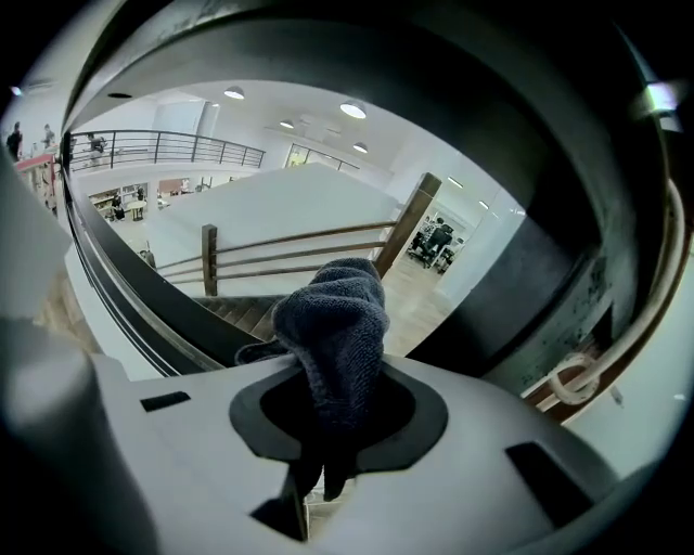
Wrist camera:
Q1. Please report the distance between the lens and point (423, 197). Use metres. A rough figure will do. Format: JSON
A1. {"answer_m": 1.1}

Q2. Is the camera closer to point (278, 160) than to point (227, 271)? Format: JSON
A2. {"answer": false}

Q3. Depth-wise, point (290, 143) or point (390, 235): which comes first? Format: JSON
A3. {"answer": "point (390, 235)"}

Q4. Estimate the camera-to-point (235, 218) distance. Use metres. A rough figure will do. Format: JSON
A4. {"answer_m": 1.6}

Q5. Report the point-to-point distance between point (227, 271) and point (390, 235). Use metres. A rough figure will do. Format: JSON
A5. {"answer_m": 2.0}

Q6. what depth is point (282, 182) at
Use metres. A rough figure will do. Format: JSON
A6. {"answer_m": 1.4}

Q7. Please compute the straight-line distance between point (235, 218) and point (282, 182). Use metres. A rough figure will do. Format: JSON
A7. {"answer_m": 0.7}

